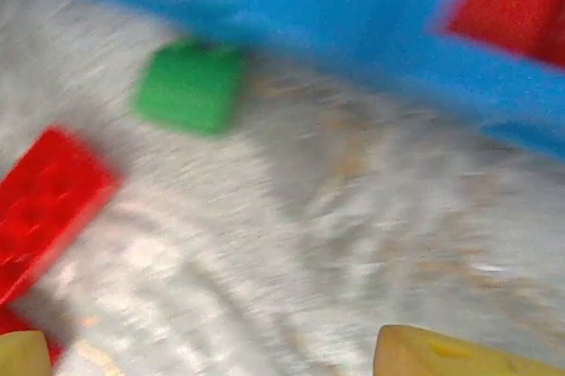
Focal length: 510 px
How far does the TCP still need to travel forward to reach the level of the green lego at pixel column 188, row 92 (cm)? 10.0
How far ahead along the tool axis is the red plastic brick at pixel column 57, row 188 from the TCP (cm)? 9.8
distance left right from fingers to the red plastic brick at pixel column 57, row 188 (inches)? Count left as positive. 2.2
